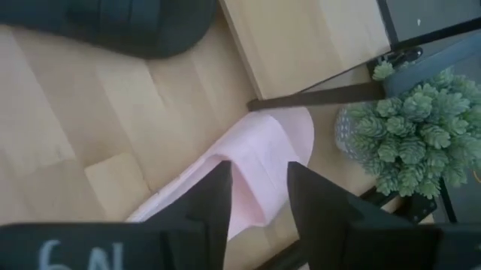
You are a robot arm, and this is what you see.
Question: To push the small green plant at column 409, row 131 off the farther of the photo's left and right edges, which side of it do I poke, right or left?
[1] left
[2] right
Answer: 2

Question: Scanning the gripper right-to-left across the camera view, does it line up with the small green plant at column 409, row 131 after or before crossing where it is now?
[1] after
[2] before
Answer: 2

